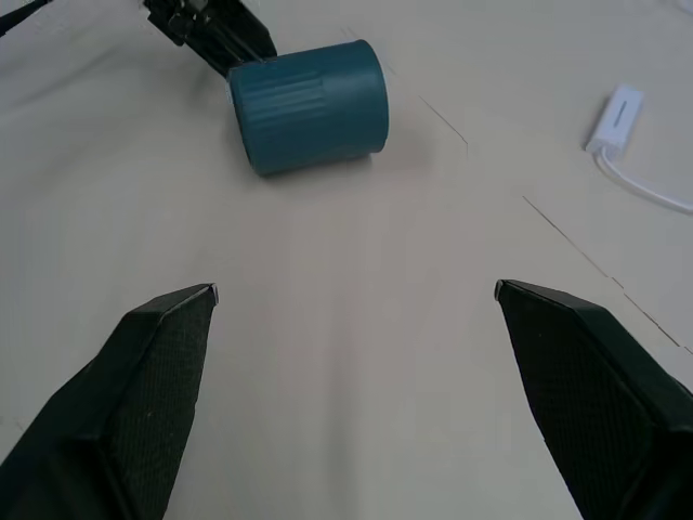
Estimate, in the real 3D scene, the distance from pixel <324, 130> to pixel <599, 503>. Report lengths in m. 0.241 metres
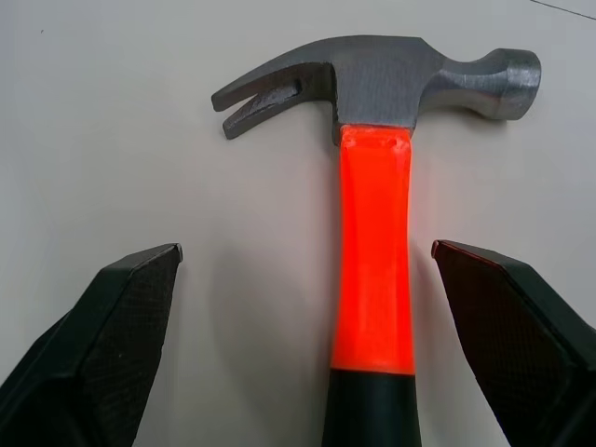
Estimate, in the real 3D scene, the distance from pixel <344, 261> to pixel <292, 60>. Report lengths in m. 0.063 metres
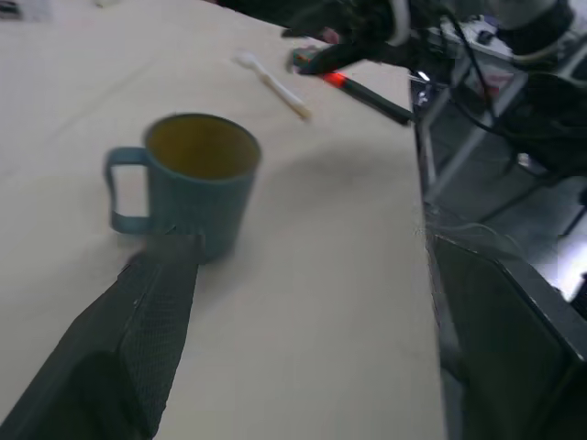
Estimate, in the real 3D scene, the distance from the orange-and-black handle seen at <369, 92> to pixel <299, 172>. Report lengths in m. 0.234 metres
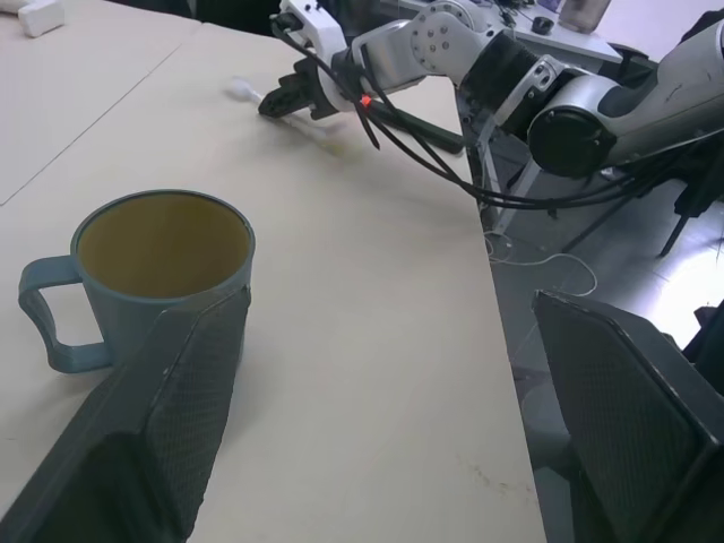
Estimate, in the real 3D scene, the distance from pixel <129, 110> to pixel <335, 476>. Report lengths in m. 0.414 metres
